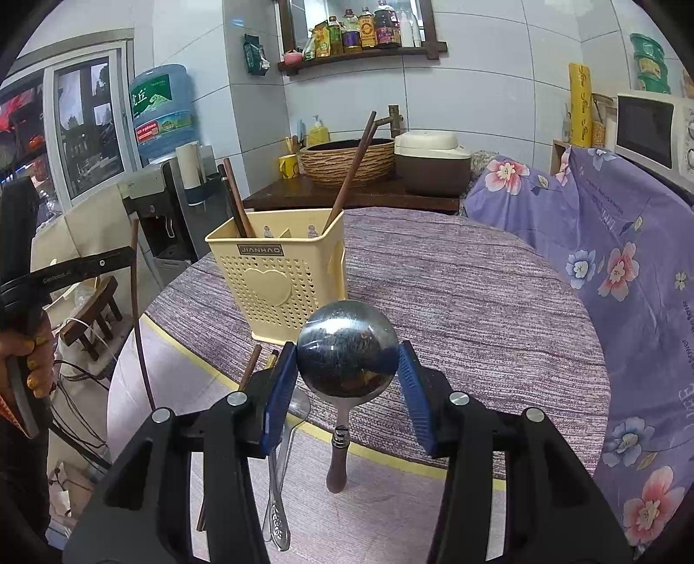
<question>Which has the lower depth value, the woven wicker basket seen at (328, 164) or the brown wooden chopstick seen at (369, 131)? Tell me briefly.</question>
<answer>The brown wooden chopstick.</answer>
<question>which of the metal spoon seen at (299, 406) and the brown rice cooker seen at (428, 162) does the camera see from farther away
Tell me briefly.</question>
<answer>The farther one is the brown rice cooker.</answer>
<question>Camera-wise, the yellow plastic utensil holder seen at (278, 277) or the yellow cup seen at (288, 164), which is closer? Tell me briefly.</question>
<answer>The yellow plastic utensil holder, by the look of it.</answer>
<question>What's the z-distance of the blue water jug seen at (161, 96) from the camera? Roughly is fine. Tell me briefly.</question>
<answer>Roughly 626mm.</answer>
